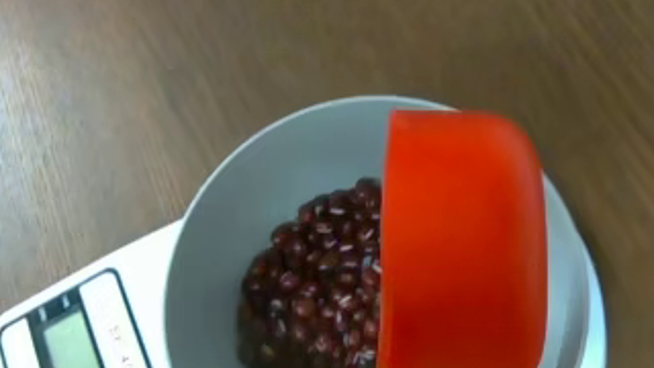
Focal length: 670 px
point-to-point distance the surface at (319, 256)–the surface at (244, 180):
4 cm
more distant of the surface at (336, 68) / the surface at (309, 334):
The surface at (336, 68)
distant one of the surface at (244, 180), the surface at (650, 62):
The surface at (650, 62)
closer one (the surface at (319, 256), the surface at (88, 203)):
The surface at (319, 256)
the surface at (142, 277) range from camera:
27 cm
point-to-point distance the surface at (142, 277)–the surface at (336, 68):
13 cm
